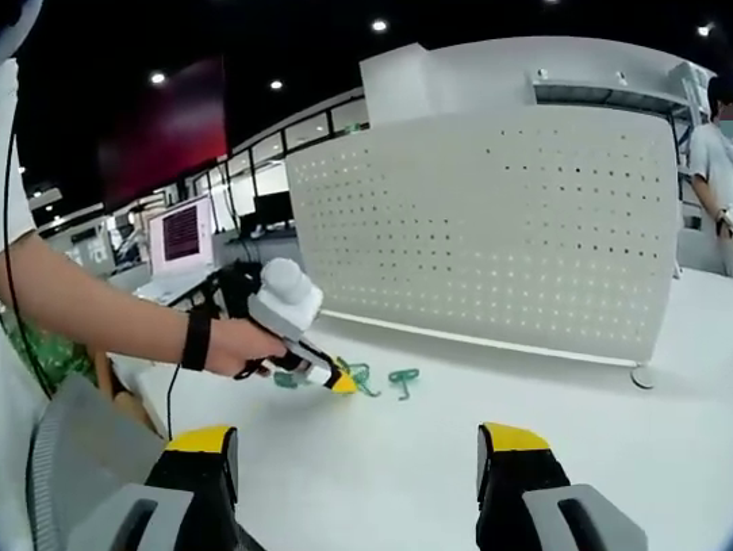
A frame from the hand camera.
depth at the hooks seen at [403, 378] (m): 0.385
closer to viewer the spot at pixel [480, 423] vs the pegboard seen at [503, 232]: spot at pixel [480, 423]
the hooks seen at [403, 378] to the pegboard seen at [503, 232] straight line (m): 0.255
camera range to the spot at pixel [154, 125] (m): 0.599
spatial distance the spot at pixel [480, 423] to the spot at pixel [528, 192] (m): 0.305
nearer item, the spot at pixel [528, 192] vs the spot at pixel [237, 198]: spot at pixel [528, 192]
